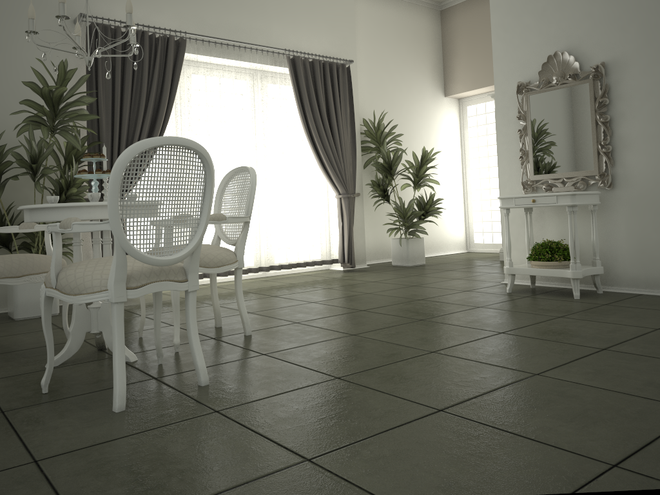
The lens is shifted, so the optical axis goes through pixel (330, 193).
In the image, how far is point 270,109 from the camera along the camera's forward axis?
6.64m

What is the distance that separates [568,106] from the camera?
4.77 meters

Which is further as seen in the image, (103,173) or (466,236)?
(466,236)

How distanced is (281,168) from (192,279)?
423 cm

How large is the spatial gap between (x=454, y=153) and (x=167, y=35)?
16.6 feet

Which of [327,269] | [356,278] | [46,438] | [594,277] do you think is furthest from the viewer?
[327,269]

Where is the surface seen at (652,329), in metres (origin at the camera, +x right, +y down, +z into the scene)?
(1.79, 0.75, 3.15)

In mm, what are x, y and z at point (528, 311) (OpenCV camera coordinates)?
(1344, 797, 3847)

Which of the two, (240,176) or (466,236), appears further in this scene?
(466,236)

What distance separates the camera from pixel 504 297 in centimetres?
449

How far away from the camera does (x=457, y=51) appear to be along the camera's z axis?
888 centimetres

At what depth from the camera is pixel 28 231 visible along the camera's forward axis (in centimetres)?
348

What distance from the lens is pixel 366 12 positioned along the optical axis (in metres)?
8.14

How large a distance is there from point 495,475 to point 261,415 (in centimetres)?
88

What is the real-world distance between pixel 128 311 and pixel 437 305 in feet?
8.11

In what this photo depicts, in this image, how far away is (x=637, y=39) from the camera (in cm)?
439

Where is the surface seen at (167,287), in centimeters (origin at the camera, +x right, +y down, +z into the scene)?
(-68, 39, 239)

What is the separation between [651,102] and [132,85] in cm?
453

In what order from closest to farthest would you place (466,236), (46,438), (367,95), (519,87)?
(46,438)
(519,87)
(367,95)
(466,236)

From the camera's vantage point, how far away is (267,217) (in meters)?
6.46

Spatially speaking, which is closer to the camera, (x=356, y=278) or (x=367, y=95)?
(x=356, y=278)

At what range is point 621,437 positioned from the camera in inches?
68.2

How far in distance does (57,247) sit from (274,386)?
42.7 inches
